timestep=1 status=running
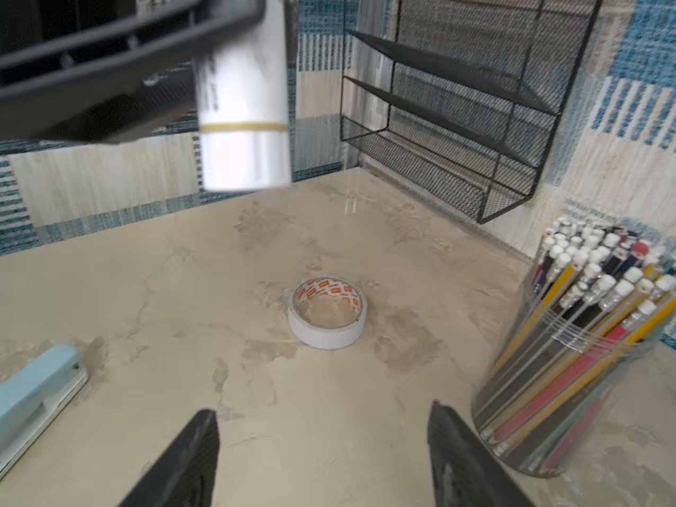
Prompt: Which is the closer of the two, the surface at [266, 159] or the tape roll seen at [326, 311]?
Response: The surface at [266, 159].

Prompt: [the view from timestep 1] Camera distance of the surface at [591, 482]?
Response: Around 31.3 cm.

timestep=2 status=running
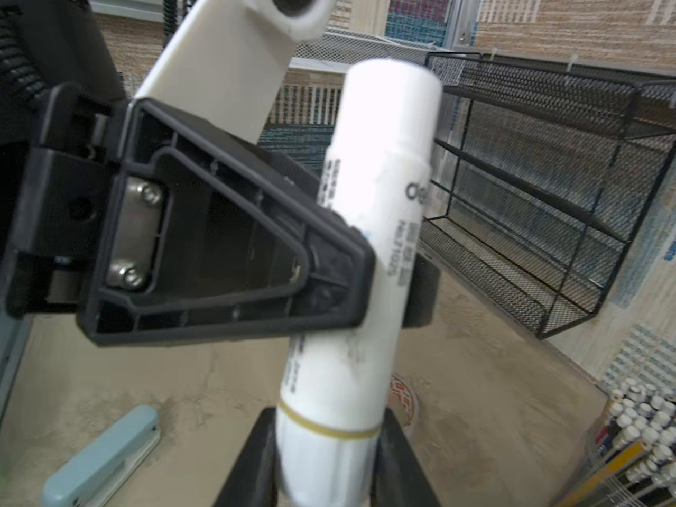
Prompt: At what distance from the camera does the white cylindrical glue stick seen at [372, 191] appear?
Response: Around 7.4 cm.

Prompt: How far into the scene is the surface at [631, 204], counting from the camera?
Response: Around 47.1 cm.

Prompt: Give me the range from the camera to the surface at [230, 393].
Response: Around 44.1 cm.

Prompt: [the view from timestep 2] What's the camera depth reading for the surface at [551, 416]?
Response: Around 48.5 cm.

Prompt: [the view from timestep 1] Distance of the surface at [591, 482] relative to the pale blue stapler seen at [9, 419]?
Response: Around 46.1 cm.

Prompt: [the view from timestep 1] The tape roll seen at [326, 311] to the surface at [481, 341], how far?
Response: Around 18.0 cm.

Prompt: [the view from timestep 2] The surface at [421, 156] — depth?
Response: Around 7.7 cm.

